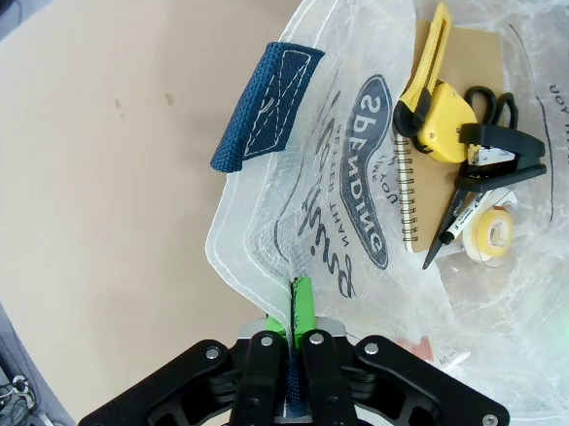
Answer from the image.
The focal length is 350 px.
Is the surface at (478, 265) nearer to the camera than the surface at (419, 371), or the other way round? surface at (419, 371)
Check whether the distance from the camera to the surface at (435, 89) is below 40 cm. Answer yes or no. yes
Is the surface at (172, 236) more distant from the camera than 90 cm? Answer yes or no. no
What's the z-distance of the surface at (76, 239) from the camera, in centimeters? 36.0
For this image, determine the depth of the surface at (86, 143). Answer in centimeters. 33.8
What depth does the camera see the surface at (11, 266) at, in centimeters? 37.1
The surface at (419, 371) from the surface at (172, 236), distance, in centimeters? 30.8
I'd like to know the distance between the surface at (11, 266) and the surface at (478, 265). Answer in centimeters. 56.1
